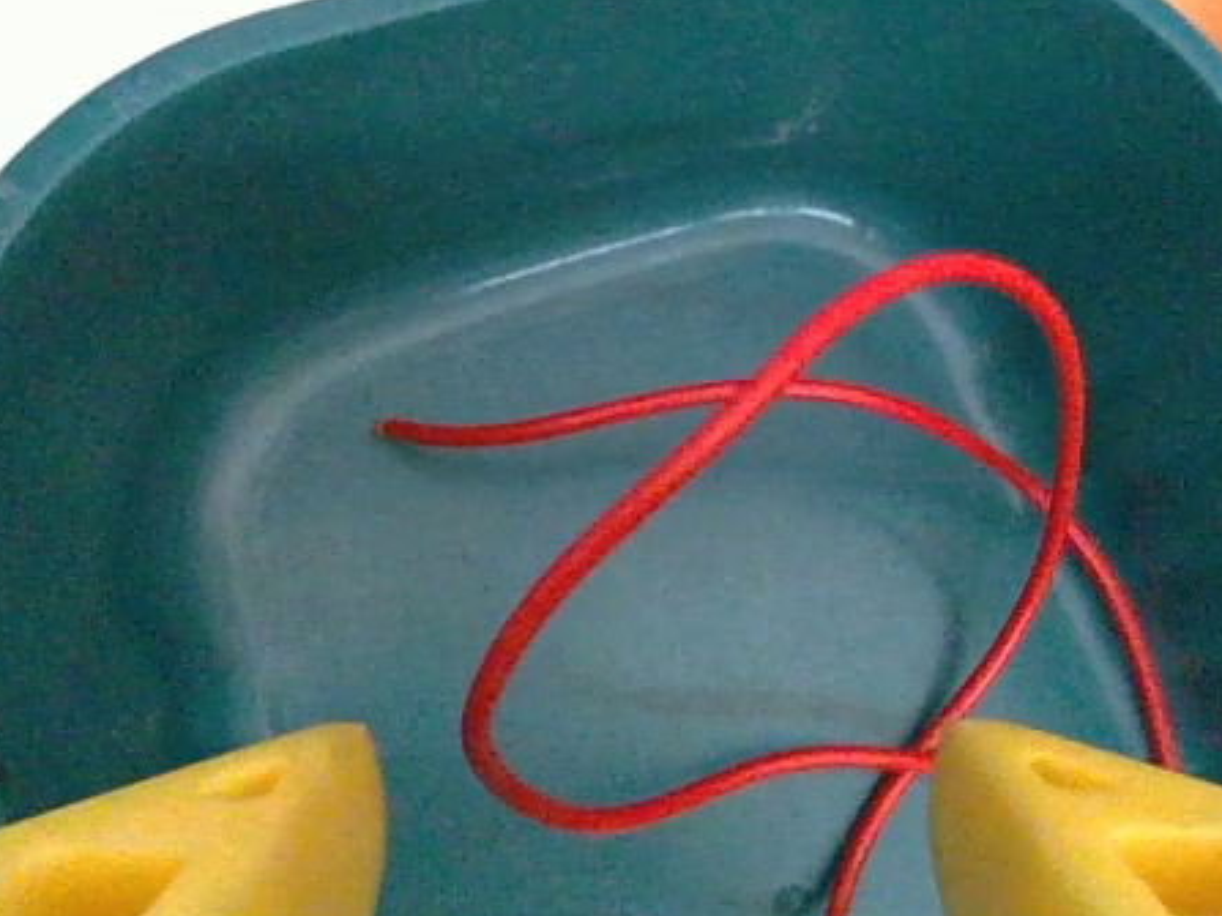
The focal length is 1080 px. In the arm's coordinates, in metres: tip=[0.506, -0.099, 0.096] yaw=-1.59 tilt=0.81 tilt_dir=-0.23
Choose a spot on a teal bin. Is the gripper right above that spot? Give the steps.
Teal bin: at (64, 272)
Spot straight below the gripper: (557, 768)
Offset right in the picture ~ -0.060 m
Offset up in the picture ~ 0.051 m
Picture right, in the arm's axes = (cos(yaw), sin(yaw)) = (cos(-1.59), sin(-1.59)) = (-0.019, -1.000)
Picture up, in the arm's axes = (-sin(yaw), cos(yaw)) = (1.000, -0.019)
Move = offset right * picture right + offset up * picture up = -0.060 * (-0.019, -1.000) + 0.051 * (1.000, -0.019) = (0.052, 0.059) m
Target = tip + move = (0.506, -0.099) + (0.052, 0.059) = (0.558, -0.040) m
Length of the move = sqrt(0.052**2 + 0.059**2) = 0.079 m
Lined up (within 0.02 m)? 0.079 >= 0.02, so no
